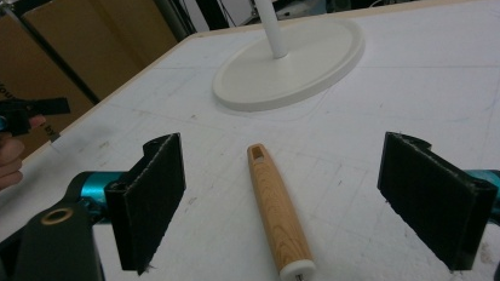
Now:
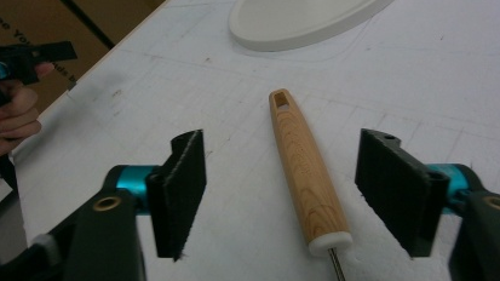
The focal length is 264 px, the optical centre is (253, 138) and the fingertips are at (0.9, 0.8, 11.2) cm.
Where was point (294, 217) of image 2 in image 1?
[268, 252]
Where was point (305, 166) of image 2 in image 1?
[277, 207]
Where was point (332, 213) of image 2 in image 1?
[298, 245]
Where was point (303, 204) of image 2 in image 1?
[275, 238]
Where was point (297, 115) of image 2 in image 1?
[270, 166]
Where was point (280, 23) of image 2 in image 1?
[257, 88]
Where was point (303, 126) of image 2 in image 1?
[275, 174]
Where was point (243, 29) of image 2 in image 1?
[226, 91]
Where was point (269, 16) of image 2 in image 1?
[248, 82]
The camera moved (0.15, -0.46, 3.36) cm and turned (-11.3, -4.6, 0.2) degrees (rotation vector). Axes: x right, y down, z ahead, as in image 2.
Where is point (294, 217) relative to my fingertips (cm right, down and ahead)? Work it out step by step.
In image 1: (268, 252)
Lens distortion: small
Corrected for the turn = (268, 252) rotated by (11.3, 4.6, -0.2) degrees = (288, 195)
Disparity in y = 195 - 217 = -22 px
Pixels from centre = 195 - 138 = 57 px
Depth = (focal length × move down - pixels from centre × move ahead) / disparity = (264 × (-0.46) - 57 × 3.36) / (-22) = (-121.44 - 191.52) / (-22) = -312.96 / (-22) = 14.2 cm
Right of the camera = (x - centre x) × depth / focal length = (294 - 253) × 14.2 / 264 = 2.2 cm
Down from the camera = (y - centre y) × depth / focal length = (217 - 138) × 14.2 / 264 = 4.2 cm
Offset = (right, down, depth) - fingertips = (2.2, 4.2, 14.2) - (0.9, 0.8, 11.2) = (1.3, 3.4, 3.0) cm
Is that point where the fingertips would close? no
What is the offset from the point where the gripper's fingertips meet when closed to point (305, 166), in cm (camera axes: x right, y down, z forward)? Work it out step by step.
In image 1: (277, 207)
Lens distortion: small
Corrected for the turn = (277, 207) rotated by (11.3, 4.6, -0.2) degrees = (298, 154)
Disparity in y = 154 - 166 = -12 px
Pixels from centre = 154 - 138 = 16 px
Depth = (focal length × move down - pixels from centre × move ahead) / disparity = (264 × (-0.46) - 16 × 3.36) / (-12) = (-121.44 - 53.76) / (-12) = -175.2 / (-12) = 14.6 cm
Right of the camera = (x - centre x) × depth / focal length = (305 - 253) × 14.6 / 264 = 2.9 cm
Down from the camera = (y - centre y) × depth / focal length = (166 - 138) × 14.6 / 264 = 1.5 cm
Offset = (right, down, depth) - fingertips = (2.9, 1.5, 14.6) - (0.9, 0.8, 11.2) = (2.0, 0.7, 3.4) cm
Is that point where the fingertips would close? no
